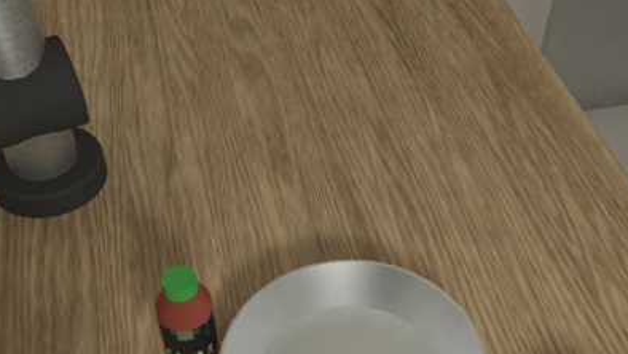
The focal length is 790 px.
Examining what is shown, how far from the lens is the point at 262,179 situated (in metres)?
0.939

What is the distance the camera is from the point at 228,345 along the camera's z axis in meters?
0.720

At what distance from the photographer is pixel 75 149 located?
2.983ft

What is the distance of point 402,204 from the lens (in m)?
0.910

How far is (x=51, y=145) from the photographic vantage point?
864mm

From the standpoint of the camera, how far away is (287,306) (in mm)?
778

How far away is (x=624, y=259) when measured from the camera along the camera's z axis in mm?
850

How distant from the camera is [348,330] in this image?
775 millimetres

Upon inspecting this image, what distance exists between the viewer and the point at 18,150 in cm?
85.8
